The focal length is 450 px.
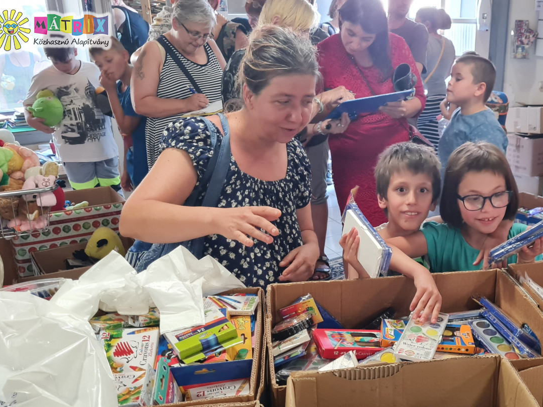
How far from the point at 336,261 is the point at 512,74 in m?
2.32

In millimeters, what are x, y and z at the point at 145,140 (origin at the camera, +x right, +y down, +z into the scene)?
(-687, -343, 2476)

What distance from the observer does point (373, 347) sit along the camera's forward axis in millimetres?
891

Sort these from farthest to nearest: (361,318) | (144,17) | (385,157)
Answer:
(144,17) > (385,157) > (361,318)

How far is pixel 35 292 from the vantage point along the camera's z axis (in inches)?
39.1

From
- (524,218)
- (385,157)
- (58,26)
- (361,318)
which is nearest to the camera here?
(361,318)

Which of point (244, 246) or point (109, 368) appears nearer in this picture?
point (109, 368)

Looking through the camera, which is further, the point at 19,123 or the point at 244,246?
the point at 19,123

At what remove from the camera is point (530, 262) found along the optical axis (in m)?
1.09

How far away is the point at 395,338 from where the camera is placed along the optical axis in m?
0.90

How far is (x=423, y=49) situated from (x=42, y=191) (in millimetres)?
1913

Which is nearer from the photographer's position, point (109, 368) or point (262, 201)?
point (109, 368)

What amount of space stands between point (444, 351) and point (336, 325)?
23 centimetres

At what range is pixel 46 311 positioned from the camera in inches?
34.0

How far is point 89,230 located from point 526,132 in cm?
335

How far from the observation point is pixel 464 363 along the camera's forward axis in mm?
769

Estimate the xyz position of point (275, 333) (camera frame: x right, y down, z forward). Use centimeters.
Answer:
(1, 26, 92)

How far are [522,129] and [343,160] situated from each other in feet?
7.51

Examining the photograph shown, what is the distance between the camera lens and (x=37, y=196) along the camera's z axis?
138cm

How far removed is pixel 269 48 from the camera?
1.12m

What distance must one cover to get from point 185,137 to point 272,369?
597 mm

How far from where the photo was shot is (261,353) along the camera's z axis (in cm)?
83

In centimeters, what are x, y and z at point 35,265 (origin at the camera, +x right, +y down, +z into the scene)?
(-98, 26, 190)
